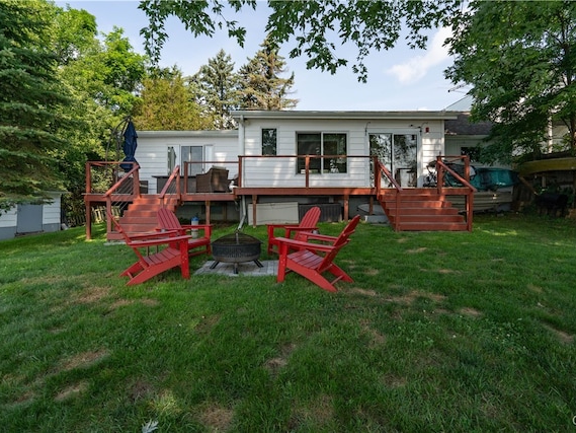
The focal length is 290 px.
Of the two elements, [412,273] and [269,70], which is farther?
[269,70]

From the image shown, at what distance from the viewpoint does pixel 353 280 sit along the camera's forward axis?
13.0ft

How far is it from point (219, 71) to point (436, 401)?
3288 cm

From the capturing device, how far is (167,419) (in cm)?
164

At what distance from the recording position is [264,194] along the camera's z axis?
28.9 feet

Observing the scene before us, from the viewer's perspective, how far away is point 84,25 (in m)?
18.1

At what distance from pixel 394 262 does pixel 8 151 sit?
28.8 feet

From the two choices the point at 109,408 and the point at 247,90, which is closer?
the point at 109,408

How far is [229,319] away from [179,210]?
9469mm

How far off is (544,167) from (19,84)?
1650 cm

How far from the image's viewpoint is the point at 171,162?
12.1 metres

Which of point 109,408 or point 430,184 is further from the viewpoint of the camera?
point 430,184

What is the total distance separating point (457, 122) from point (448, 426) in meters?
15.6

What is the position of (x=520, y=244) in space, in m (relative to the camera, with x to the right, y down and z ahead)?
(4.75, 0.58, 5.95)

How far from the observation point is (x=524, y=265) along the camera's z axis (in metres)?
4.46

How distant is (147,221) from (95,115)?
1174 centimetres

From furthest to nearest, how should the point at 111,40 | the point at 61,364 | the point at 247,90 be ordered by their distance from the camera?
the point at 247,90 → the point at 111,40 → the point at 61,364

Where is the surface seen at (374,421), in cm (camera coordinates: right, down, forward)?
(48, 113, 161)

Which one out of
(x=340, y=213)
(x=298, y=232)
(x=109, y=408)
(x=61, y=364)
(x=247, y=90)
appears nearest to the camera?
(x=109, y=408)

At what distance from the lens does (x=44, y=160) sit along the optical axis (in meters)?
7.76

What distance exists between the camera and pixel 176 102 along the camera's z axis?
21.2 m

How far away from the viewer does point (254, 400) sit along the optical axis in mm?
1763

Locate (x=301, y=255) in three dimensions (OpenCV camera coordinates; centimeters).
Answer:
(19, 56, 424)
